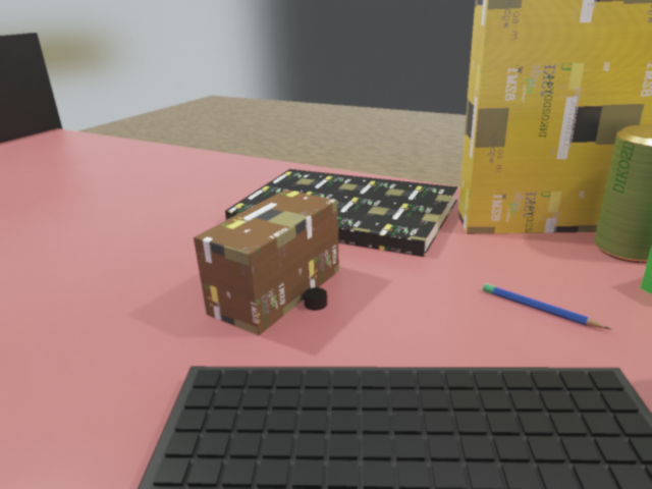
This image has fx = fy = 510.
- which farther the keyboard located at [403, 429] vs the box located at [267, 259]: the box
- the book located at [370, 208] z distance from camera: 0.606 meters
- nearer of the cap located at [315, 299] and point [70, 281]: the cap located at [315, 299]
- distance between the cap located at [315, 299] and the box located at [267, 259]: 0.065 meters
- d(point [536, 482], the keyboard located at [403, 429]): 0.075 meters
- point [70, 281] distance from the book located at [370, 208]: 0.331 meters
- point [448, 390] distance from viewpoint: 0.337 meters
